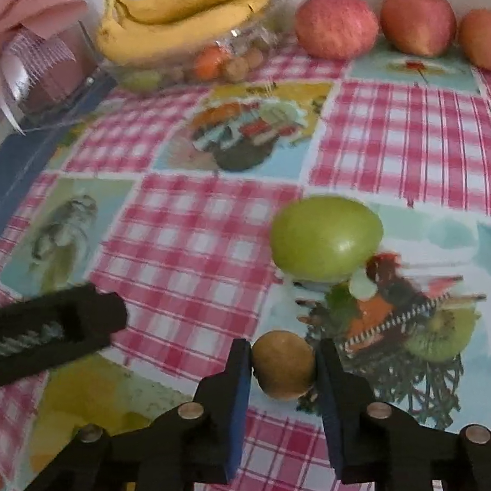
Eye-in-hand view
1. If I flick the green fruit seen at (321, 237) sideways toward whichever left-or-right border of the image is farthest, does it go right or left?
Left.
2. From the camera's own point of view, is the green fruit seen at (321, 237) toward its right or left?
Right.
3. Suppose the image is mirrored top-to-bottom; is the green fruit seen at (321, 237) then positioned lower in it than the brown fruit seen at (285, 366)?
Yes.
